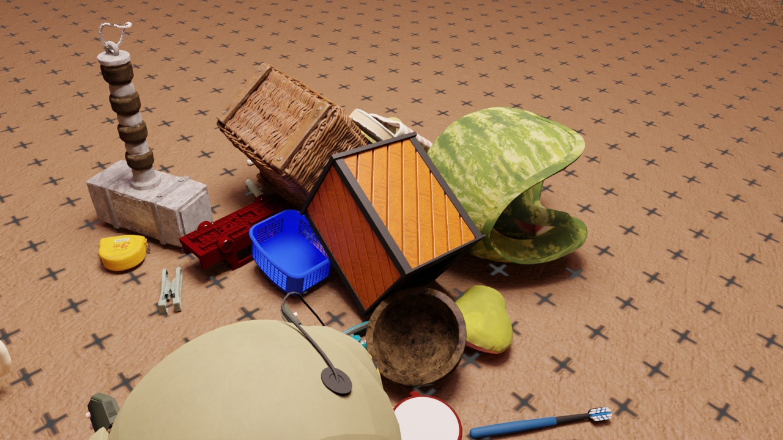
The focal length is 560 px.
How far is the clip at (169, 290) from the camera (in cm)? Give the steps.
Endpoints: (166, 269), (165, 314)
Real size ≈ 6.3 cm
Size in pixels = √((166 - 165)² + (314 - 269)²) = 45 px
Depth = focal length × real size / size in pixels = 560 × 6.3 / 45 = 78.4 cm
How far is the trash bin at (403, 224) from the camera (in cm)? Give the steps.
Endpoints: (343, 151), (421, 285)
Real size ≈ 20.8 cm
Size in pixels = √((421 - 343)² + (285 - 151)²) = 155 px
Depth = focal length × real size / size in pixels = 560 × 20.8 / 155 = 75.1 cm
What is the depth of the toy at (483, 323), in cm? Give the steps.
Endpoints: (475, 285), (494, 353)
Real size ≈ 9.3 cm
Size in pixels = √((494 - 475)² + (353 - 285)²) = 71 px
Depth = focal length × real size / size in pixels = 560 × 9.3 / 71 = 73.4 cm
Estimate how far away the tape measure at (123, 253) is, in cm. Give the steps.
Endpoints: (98, 253), (147, 253)
Real size ≈ 7.2 cm
Size in pixels = 147 - 98 = 49 px
Depth = focal length × real size / size in pixels = 560 × 7.2 / 49 = 82.3 cm
